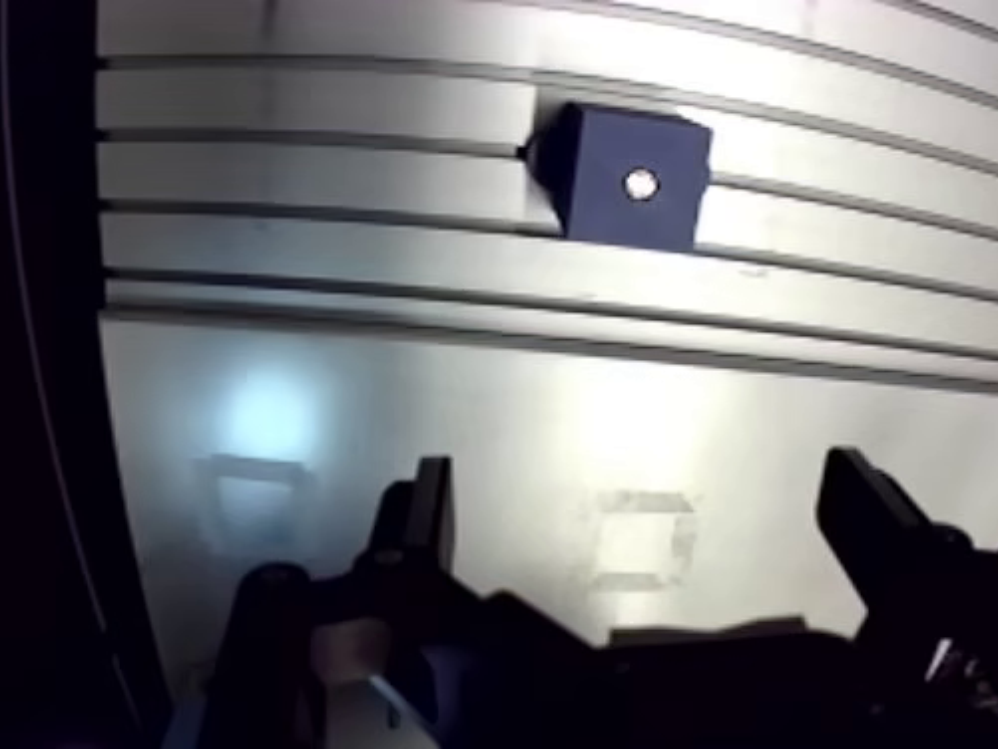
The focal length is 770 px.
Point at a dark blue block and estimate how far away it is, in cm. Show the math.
Location: (606, 144)
Edge pixels: (612, 242), (626, 111)
Span in the image = sqrt((626 - 612)**2 + (242 - 111)**2) = 132 px
True span ~ 7.4 cm
Distance from the camera = focal length * true span / span in the image = 770 * 7.4 / 132 = 43.2 cm
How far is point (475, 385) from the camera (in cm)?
52.8
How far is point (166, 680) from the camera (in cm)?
65.3
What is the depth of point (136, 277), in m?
0.496
